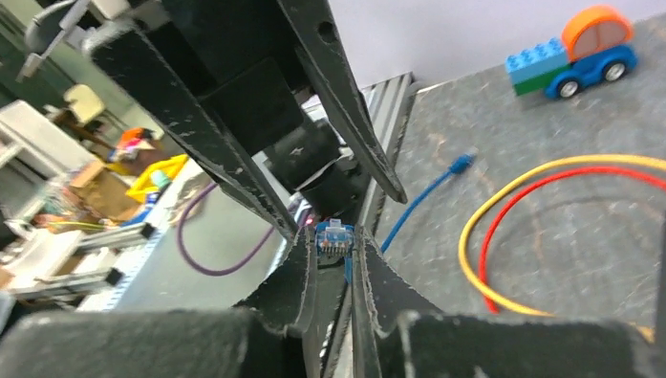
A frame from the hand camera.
From where this photo was taken, how far away is pixel (452,122) in millimeters? Answer: 566 millimetres.
pixel (253,216) further from lens than pixel (537,177)
Yes or no? Answer: Yes.
Distance from camera to pixel (30,85) minus distance to pixel (468,68): what is it in millimeters? Answer: 3457 millimetres.
Could you check which is nearer to the camera, pixel (416,286) or pixel (53,145)? Answer: Pixel (416,286).
Quick check: how far is pixel (30,85) from pixel (468,68) in millimeters? Answer: 4824 millimetres.
how far pixel (537,177) from pixel (53,145)
Measure in millimeters. Answer: 3762 millimetres.
Pixel (253,216) from pixel (416,286), distance in millimeters? Answer: 341 millimetres.
